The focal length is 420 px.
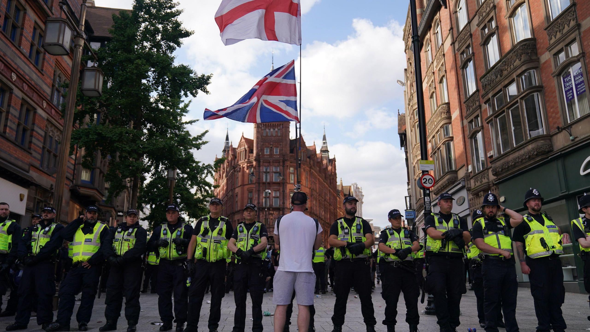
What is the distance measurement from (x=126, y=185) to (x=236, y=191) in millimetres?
55667

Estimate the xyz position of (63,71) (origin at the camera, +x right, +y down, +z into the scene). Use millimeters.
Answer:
(-12539, -5135, 23000)

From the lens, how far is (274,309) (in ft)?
37.9

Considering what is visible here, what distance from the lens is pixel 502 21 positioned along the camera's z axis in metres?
19.3

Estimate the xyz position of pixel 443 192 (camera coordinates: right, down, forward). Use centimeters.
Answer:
(972, 171, 2780)

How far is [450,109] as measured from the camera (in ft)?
86.3

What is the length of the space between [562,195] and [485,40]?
927 centimetres

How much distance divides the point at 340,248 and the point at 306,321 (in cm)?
217

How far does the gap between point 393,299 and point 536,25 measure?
15050 mm

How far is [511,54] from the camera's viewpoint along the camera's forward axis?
1773 centimetres

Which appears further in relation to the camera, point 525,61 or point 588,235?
point 525,61

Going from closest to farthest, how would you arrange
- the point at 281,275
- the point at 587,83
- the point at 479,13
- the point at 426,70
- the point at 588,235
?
the point at 281,275 → the point at 588,235 → the point at 587,83 → the point at 479,13 → the point at 426,70

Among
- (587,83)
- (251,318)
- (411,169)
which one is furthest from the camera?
(411,169)

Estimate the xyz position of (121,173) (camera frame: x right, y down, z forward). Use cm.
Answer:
(-828, 36, 2023)

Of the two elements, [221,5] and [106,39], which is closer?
[221,5]

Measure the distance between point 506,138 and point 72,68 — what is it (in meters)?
17.1

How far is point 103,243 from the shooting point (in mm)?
7527

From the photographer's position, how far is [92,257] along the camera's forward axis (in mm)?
7410

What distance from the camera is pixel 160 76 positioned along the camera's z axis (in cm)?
2173

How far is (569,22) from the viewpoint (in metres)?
14.7

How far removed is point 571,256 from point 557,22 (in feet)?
27.6

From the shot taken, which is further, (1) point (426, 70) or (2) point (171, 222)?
(1) point (426, 70)

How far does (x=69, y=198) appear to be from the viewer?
25.4 m
